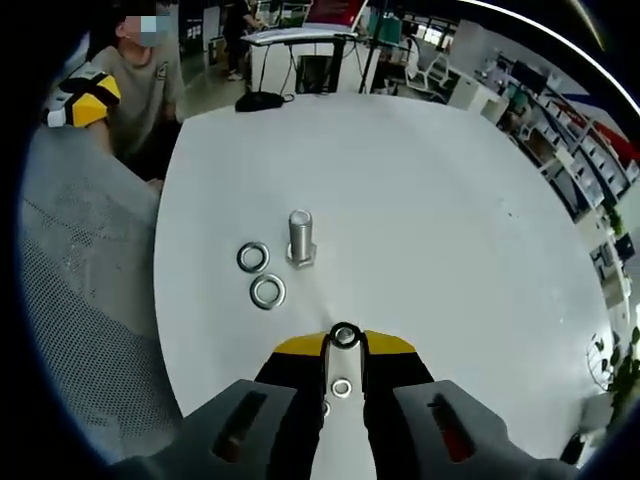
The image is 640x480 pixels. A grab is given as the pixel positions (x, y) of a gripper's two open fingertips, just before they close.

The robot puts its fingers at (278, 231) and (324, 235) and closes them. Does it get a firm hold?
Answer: Yes

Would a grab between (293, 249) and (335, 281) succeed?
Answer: No

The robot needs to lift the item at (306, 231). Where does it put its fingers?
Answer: [[268, 235], [332, 244]]

